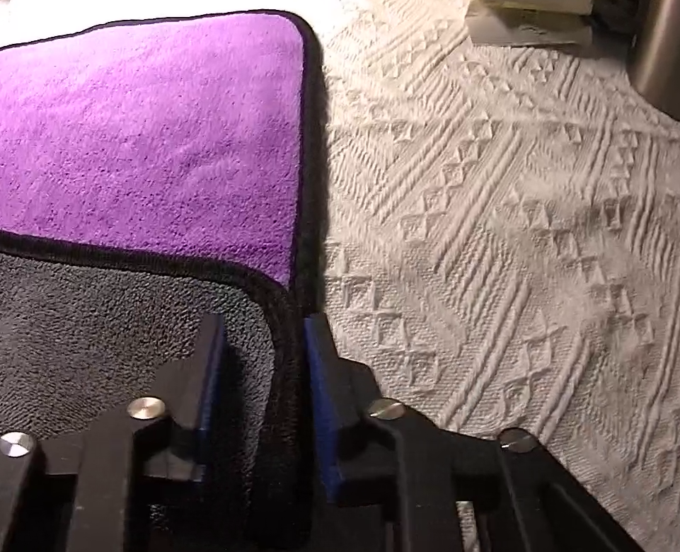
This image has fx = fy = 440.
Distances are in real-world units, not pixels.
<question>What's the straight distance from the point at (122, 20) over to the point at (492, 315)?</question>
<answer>296mm</answer>
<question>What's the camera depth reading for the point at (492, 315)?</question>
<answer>144mm</answer>
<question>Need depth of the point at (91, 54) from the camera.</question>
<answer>223mm</answer>
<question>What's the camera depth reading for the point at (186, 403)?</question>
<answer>81mm</answer>
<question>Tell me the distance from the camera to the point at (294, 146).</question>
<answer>178mm</answer>
